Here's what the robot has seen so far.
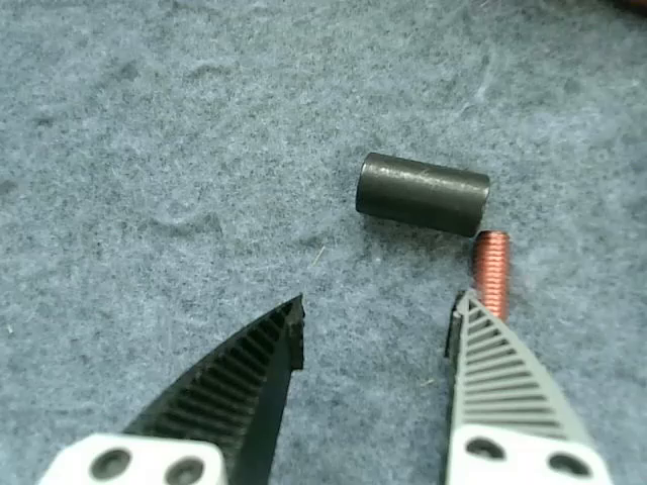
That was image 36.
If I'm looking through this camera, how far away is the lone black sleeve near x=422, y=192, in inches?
4.9 in
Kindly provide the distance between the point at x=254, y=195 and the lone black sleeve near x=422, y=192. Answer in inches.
2.2 in
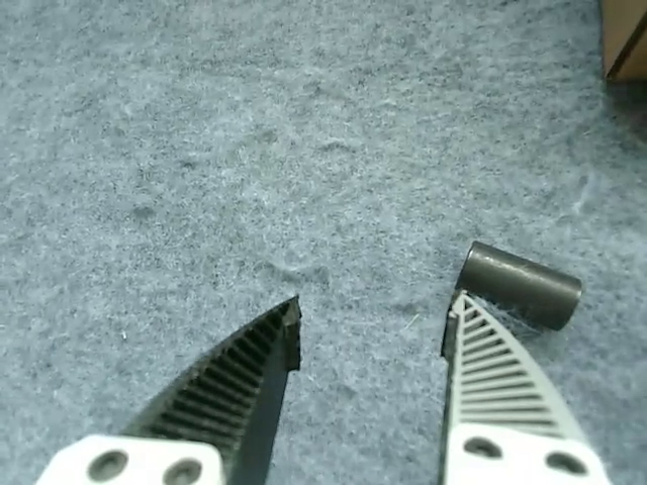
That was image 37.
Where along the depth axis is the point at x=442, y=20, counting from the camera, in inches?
7.5 in
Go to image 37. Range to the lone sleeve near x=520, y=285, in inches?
5.6 in
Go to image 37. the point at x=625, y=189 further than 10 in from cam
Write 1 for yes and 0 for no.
0
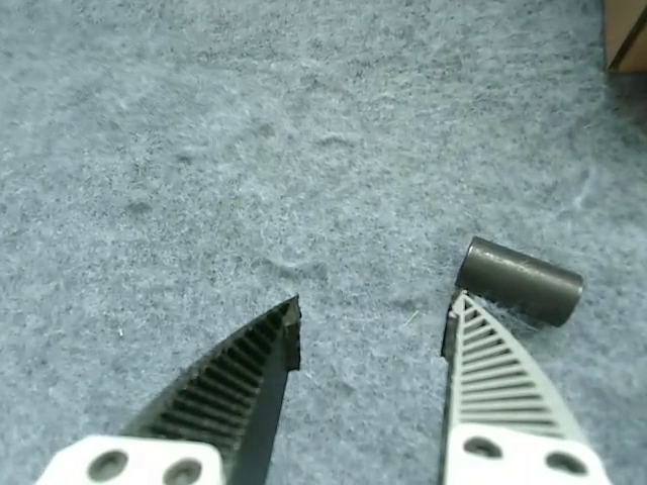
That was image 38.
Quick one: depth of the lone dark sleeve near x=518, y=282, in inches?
5.5 in
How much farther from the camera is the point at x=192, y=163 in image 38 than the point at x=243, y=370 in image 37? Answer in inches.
3.6 in
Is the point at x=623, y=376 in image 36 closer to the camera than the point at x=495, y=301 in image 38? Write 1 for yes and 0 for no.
1
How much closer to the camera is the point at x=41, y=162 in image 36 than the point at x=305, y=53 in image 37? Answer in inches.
1.4 in
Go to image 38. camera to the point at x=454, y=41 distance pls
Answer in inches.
7.2 in
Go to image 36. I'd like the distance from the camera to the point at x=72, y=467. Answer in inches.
2.8 in
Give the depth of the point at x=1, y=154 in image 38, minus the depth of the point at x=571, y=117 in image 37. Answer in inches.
1.9 in
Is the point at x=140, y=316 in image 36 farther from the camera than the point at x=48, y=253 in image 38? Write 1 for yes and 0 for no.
0
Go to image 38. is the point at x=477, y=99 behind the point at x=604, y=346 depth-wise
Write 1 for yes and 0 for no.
1
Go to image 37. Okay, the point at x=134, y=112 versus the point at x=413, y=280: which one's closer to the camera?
the point at x=413, y=280
